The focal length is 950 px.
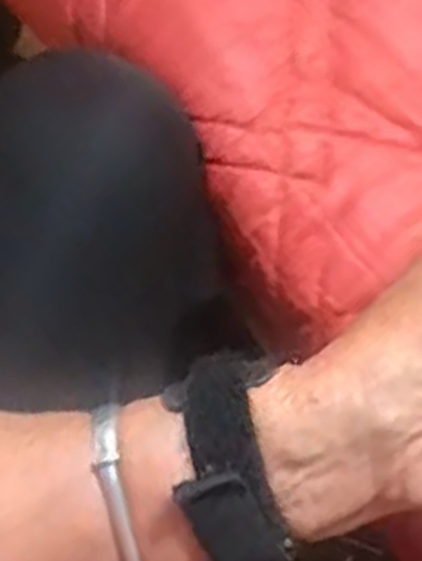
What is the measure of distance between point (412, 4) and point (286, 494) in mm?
236

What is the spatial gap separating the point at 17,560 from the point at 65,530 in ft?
0.054

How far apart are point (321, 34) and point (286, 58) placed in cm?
2.1

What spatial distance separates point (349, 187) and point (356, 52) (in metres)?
0.067

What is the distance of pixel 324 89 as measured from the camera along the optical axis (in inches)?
16.20

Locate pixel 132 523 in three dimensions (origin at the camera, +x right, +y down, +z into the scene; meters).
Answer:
(-0.024, 0.074, 0.307)

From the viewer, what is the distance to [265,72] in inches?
16.27

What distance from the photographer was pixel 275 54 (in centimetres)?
41.5

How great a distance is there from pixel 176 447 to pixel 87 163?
0.126 m

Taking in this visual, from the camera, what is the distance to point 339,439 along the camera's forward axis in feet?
0.987

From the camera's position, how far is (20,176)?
36.6 centimetres

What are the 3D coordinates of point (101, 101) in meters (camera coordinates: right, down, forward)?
(-0.042, -0.069, 0.361)

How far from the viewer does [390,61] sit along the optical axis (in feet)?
1.365

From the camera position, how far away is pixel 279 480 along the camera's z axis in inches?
11.94

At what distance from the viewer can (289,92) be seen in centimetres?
41.1

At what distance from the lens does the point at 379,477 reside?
30.5cm

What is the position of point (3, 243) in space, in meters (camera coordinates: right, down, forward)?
(-0.083, -0.015, 0.382)

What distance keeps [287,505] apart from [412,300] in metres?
0.075
